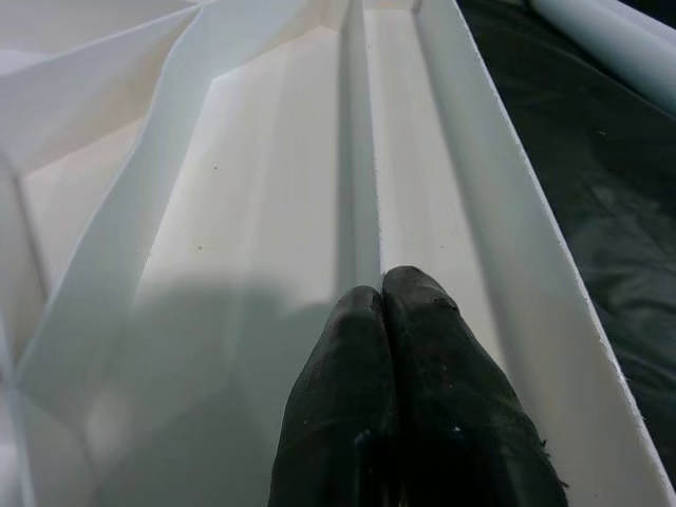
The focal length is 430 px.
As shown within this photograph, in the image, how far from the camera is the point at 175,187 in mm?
150

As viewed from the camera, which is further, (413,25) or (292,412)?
(413,25)

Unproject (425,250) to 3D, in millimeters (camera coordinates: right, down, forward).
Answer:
(25, -1, 131)

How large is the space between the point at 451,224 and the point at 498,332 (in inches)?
1.52

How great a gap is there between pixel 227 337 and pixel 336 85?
0.403 ft

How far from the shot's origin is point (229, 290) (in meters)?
0.127

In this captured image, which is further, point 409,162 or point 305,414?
point 409,162

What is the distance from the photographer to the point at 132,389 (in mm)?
108

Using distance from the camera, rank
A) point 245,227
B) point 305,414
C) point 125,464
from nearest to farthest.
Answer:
point 305,414 < point 125,464 < point 245,227

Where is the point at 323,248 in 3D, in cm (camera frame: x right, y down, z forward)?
(-0.6, -0.2, 13.7)

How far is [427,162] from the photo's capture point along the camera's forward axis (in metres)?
0.158

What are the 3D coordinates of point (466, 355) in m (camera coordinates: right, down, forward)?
(0.019, 0.015, 0.065)

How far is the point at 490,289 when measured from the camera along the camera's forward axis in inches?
4.93

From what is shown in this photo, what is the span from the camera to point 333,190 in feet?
0.498

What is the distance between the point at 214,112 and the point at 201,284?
0.079 meters

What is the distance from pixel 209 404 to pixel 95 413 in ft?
0.093

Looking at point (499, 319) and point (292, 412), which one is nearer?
point (292, 412)

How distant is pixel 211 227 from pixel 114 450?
69 mm

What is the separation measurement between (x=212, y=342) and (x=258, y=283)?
22 mm

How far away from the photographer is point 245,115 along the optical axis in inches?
6.87

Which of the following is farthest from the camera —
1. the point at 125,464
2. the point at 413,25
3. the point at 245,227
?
the point at 413,25

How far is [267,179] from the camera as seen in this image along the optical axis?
0.509 feet

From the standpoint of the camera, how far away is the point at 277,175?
0.156m
